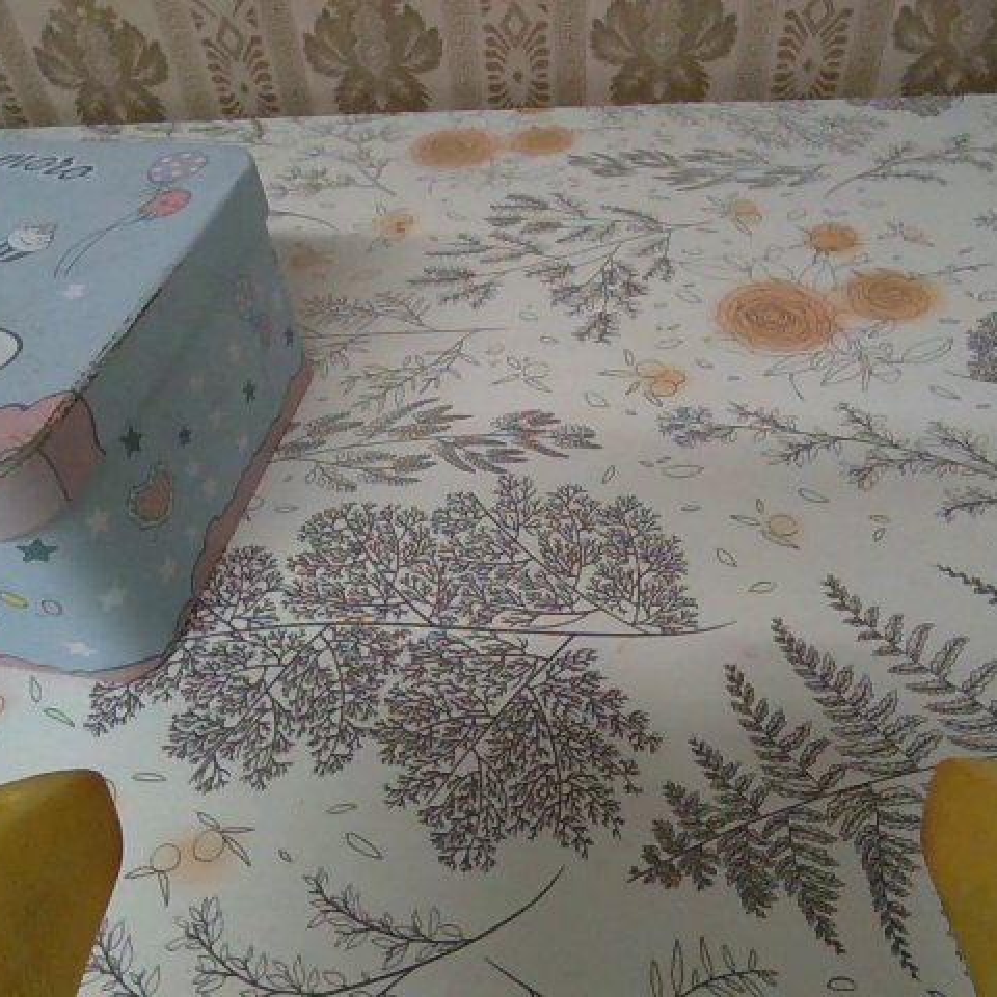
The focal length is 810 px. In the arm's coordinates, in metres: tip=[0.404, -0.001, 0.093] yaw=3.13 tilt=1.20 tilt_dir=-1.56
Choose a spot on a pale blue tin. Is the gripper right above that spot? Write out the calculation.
Pale blue tin: at (50, 393)
Spot straight below the gripper: (545, 979)
Error right in the image ~ -0.089 m
Error up in the image ~ 0.086 m
Image right, in the arm's axes = (cos(yaw), sin(yaw)) = (cos(3.13), sin(3.13)) = (-1.000, 0.012)
Image up, in the arm's axes = (-sin(yaw), cos(yaw)) = (-0.012, -1.000)
Move = error right * image right + error up * image up = -0.089 * (-1.000, 0.012) + 0.086 * (-0.012, -1.000) = (0.088, -0.087) m
New position = tip + move = (0.404, -0.001) + (0.088, -0.087) = (0.492, -0.088) m
Distance to move = sqrt(0.088**2 + (-0.087)**2) = 0.124 m
Lined up (within 0.02 m)? 0.124 >= 0.02, so no
